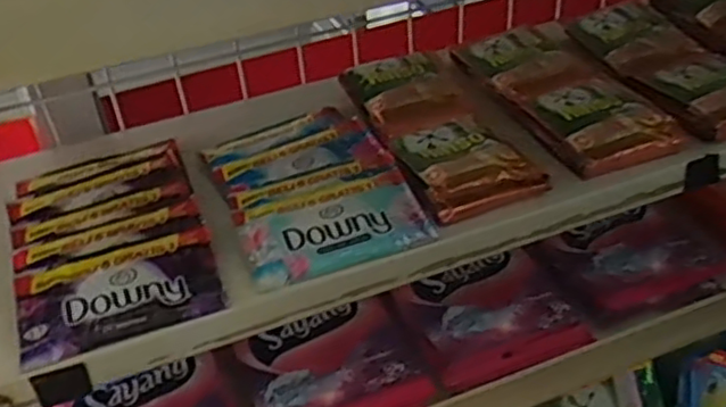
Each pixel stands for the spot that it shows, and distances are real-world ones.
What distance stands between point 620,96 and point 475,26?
0.168 metres

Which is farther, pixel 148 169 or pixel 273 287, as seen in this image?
pixel 148 169

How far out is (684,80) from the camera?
1.827ft

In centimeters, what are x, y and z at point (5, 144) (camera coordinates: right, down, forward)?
(-30.6, -5.0, 63.8)

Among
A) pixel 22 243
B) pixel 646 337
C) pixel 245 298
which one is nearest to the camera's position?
pixel 245 298

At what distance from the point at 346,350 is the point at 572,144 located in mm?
223

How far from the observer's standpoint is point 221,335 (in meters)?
0.426

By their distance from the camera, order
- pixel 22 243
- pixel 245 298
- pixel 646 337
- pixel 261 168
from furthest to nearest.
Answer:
pixel 646 337 > pixel 261 168 > pixel 22 243 > pixel 245 298

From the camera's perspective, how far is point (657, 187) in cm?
50.4

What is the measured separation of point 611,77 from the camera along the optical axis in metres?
0.567

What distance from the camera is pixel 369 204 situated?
47.8 centimetres

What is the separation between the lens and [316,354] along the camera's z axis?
56.1 centimetres

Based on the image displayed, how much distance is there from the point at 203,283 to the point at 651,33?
1.430 ft

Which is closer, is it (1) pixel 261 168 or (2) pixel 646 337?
(1) pixel 261 168

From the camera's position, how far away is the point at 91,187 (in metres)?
0.508

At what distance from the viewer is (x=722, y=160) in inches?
20.24

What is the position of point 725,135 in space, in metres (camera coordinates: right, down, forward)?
(0.250, -0.047, 0.514)

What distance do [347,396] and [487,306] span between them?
0.433 ft

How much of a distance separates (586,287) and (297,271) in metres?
0.276

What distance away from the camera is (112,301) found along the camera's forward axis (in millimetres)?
419

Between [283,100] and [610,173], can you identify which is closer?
[610,173]

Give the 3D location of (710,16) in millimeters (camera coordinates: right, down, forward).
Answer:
(299, -161, 642)

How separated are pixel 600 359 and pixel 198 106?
385 millimetres
